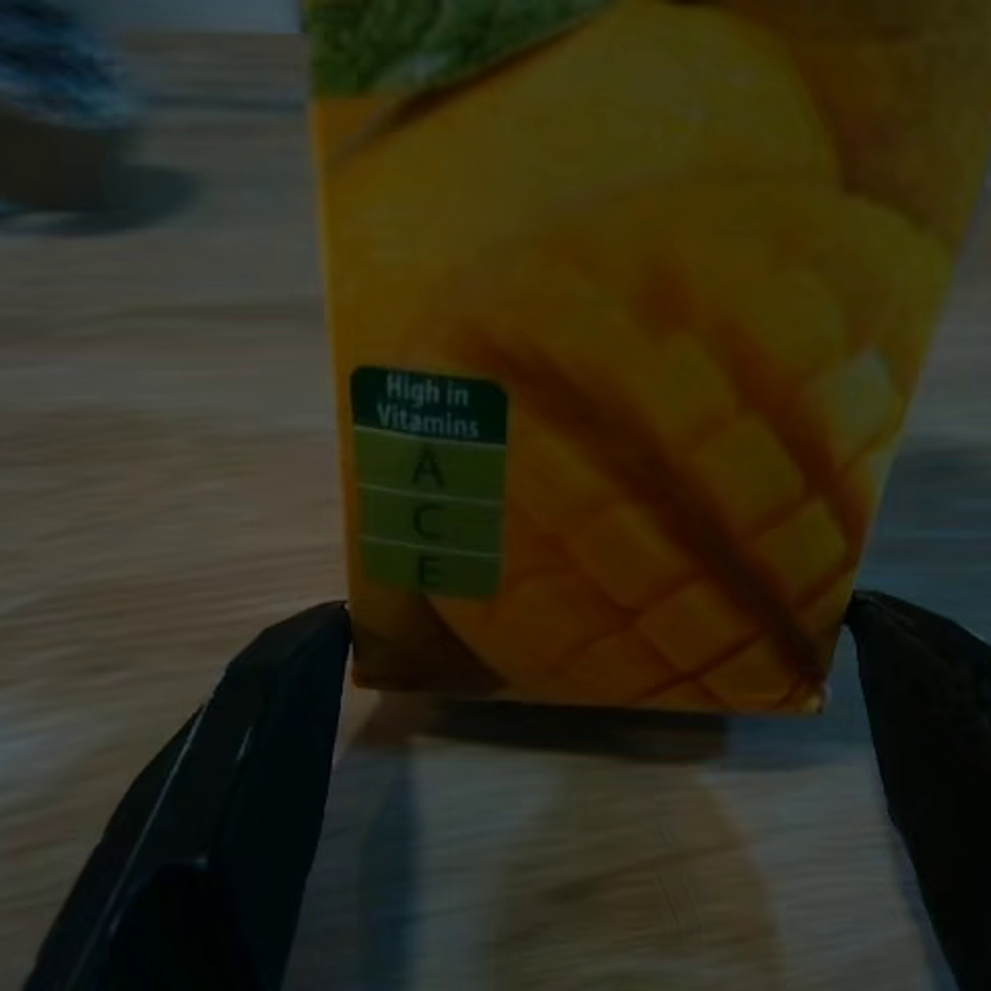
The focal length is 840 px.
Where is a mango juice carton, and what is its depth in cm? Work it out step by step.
Pixel: (643, 238)
Opposite edges: (335, 356), (921, 356)
Size in the image = 921 - 335 = 586 px
True size ≈ 5.9 cm
Distance = focal length * true size / size in the image = 840 * 5.9 / 586 = 8.5 cm
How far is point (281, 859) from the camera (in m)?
0.078
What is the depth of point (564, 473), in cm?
8.9
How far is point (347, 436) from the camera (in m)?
0.089
